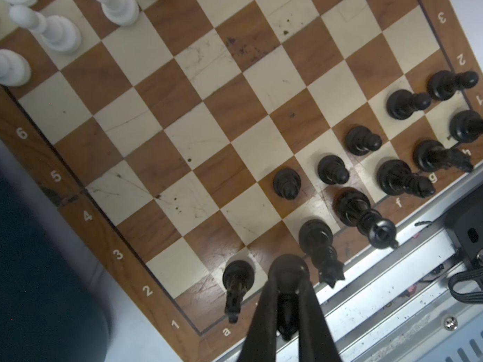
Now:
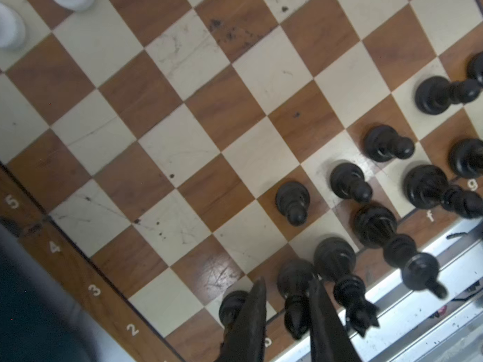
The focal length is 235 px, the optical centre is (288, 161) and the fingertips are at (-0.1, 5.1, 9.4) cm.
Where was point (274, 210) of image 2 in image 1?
[271, 192]
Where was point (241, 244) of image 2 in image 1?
[243, 220]
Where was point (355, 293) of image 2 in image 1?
[327, 254]
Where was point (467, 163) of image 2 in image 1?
[426, 159]
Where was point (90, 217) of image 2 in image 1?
[120, 191]
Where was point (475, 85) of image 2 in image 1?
[428, 97]
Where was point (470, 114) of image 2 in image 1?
[430, 121]
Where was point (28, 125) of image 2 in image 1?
[75, 114]
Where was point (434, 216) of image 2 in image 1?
[402, 203]
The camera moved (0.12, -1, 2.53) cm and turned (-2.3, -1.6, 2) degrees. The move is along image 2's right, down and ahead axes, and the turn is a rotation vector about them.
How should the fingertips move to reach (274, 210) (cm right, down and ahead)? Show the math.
Match in image 1: (271, 192)
Lens distortion: small
Corrected for the turn = (271, 192) rotated by (2.3, 1.6, -2) degrees = (279, 183)
Disparity in y = 183 - 210 = -27 px
Pixels from centre = 183 - 161 = 22 px
Depth = (focal length * move down - pixels from centre * move ahead) / disparity = (235 * (-1) - 22 * 2.53) / (-27) = (-235 - 55.66) / (-27) = -290.66 / (-27) = 10.8 cm
Right of the camera ~ -0.6 cm
Down from the camera ~ 2.1 cm
From the fingertips = (right, down, depth) - fingertips = (-0.6, 2.1, 10.8) - (-0.1, 5.1, 9.4) = (-0.5, -3.0, 1.4) cm
Would the fingertips close on that exact spot? no
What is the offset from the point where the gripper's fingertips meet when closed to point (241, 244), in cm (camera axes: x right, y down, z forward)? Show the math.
Match in image 1: (243, 220)
Lens distortion: small
Corrected for the turn = (243, 220) rotated by (2.3, 1.6, -2) degrees = (252, 211)
Disparity in y = 211 - 244 = -33 px
Pixels from centre = 211 - 161 = 50 px
Depth = (focal length * move down - pixels from centre * move ahead) / disparity = (235 * (-1) - 50 * 2.53) / (-33) = (-235 - 126.5) / (-33) = -361.5 / (-33) = 11.0 cm
Right of the camera ~ -2.2 cm
Down from the camera ~ 3.6 cm
From the fingertips = (right, down, depth) - fingertips = (-2.2, 3.6, 11.0) - (-0.1, 5.1, 9.4) = (-2.1, -1.5, 1.6) cm
Would the fingertips close on that exact spot? no
